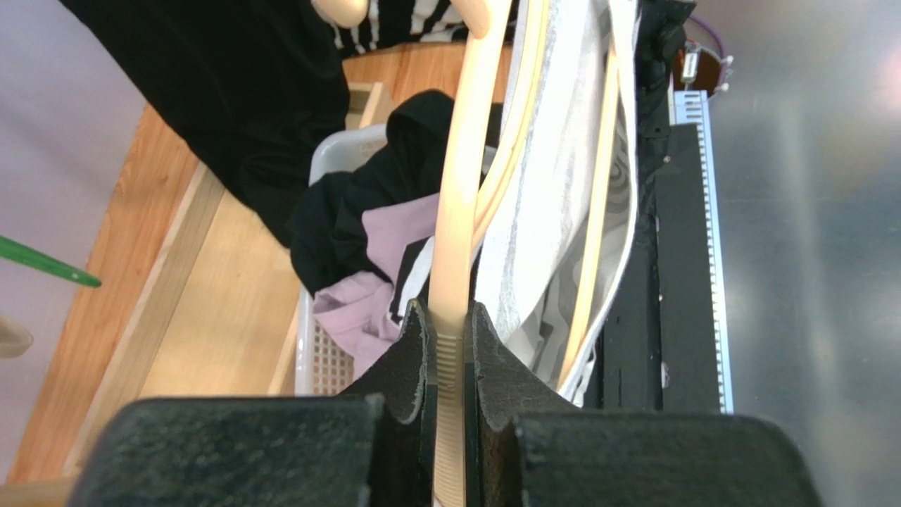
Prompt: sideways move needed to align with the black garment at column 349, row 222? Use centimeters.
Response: left: 10.7

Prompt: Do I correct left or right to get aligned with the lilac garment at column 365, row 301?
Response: left

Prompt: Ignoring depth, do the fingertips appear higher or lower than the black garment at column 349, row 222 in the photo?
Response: lower

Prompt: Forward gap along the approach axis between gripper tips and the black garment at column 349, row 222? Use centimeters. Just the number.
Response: 23.3

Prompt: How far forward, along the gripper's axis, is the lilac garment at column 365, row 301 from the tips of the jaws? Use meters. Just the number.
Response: 0.177

